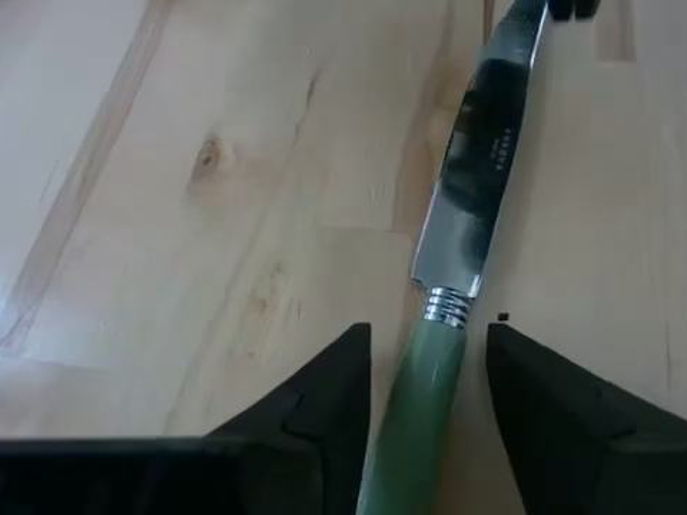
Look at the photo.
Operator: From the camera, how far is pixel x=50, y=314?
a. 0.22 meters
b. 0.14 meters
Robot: b
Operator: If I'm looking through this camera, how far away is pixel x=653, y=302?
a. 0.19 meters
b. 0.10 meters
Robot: b
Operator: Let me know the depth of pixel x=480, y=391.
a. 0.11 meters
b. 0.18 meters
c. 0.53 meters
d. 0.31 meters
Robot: a
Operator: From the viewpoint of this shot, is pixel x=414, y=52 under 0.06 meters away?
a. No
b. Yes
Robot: a
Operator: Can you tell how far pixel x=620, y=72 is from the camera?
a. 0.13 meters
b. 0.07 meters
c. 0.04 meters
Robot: a
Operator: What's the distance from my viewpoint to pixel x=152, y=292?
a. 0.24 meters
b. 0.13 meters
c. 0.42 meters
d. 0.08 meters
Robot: b
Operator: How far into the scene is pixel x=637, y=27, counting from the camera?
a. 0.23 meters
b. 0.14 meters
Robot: b
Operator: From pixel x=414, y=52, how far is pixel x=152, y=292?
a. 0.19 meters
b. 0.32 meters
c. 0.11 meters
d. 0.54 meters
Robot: c
